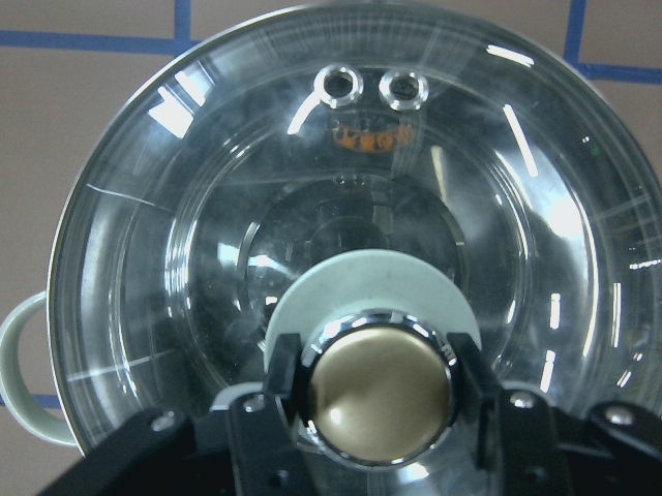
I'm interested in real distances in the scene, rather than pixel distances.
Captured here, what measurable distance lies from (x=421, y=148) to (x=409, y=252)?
0.139ft

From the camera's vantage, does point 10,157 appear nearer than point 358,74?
No

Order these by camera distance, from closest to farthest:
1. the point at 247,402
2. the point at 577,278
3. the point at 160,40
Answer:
the point at 247,402
the point at 577,278
the point at 160,40

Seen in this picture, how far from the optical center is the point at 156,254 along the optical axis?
19.5cm

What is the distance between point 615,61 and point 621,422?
11.10 inches

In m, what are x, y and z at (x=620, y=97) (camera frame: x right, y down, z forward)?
(0.180, -0.096, 0.310)

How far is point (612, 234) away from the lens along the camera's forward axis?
0.605 ft

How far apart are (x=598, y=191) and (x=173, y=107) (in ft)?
0.532

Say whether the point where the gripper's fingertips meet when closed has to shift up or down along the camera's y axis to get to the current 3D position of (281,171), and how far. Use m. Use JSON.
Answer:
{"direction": "up", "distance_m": 0.070}

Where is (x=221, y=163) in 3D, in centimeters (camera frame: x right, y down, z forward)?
(-4.7, -3.3, 19.5)

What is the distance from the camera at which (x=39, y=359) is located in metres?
0.331

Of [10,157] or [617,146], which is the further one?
[10,157]

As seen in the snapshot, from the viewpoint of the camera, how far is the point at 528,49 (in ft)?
0.555

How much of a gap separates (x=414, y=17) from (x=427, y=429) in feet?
0.449

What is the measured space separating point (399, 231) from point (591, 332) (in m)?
0.086

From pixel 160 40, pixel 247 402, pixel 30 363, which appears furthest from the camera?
pixel 30 363

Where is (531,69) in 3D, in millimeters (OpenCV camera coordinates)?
(68, -63, 173)

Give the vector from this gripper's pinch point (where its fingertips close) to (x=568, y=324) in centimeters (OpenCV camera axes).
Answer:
(8.1, -0.7, 3.7)

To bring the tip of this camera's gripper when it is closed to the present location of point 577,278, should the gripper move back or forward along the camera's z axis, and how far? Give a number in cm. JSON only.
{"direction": "forward", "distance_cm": 3.3}

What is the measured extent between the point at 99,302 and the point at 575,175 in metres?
0.188

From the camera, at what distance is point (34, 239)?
1.043 ft

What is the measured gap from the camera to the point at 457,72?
0.591ft

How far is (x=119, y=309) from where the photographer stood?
0.190 m

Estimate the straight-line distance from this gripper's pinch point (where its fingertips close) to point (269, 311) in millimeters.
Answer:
59

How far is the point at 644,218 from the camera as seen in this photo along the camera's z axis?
0.582ft

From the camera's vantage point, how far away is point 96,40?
298 millimetres

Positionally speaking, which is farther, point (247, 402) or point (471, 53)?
point (471, 53)
